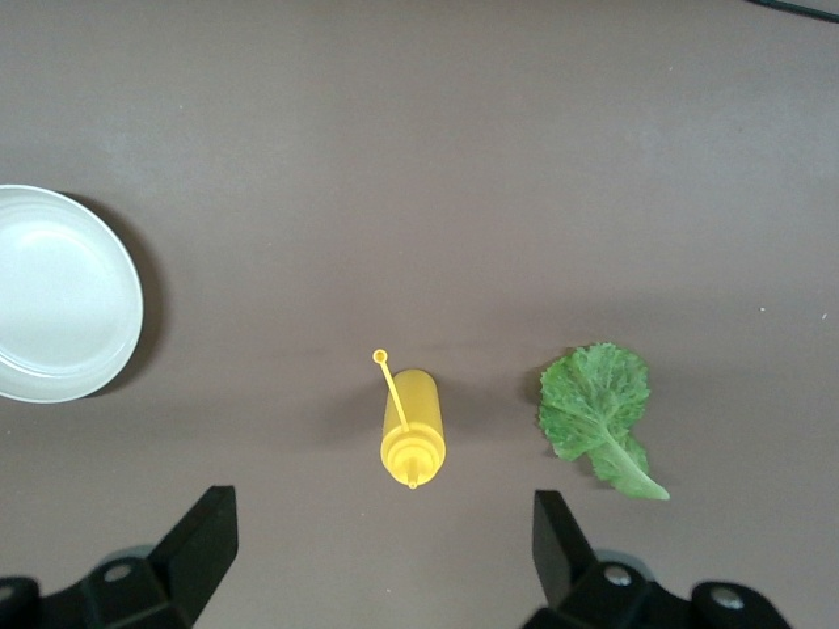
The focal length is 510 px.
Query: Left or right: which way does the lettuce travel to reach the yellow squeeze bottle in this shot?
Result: left
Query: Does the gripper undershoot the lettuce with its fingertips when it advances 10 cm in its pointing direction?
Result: yes
